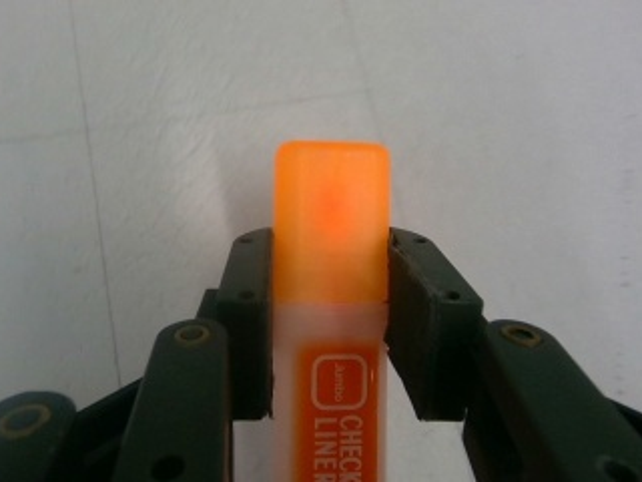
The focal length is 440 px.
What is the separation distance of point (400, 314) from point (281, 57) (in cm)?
9.9

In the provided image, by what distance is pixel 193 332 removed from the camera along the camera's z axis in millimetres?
71

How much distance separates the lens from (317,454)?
9.2 cm

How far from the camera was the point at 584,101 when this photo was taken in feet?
0.538

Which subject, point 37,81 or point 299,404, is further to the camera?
point 37,81

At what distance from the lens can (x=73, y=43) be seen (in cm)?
13.3

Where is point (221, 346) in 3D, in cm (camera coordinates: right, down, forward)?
(-1.5, 1.6, 6.7)

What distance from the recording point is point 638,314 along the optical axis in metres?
0.154

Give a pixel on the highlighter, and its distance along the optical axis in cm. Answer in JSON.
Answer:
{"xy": [332, 201], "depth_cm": 9.5}

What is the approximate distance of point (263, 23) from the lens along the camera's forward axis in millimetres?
146

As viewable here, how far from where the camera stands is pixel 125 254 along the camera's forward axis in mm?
126

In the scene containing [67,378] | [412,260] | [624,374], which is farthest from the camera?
[624,374]

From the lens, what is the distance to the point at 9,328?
0.382ft

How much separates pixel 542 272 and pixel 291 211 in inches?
3.89

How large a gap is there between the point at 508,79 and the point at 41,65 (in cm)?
15.7

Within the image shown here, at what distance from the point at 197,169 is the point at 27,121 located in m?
0.054

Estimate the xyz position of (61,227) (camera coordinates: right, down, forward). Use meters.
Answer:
(-0.077, -0.004, 0.123)

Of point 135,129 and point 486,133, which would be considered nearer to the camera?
point 135,129
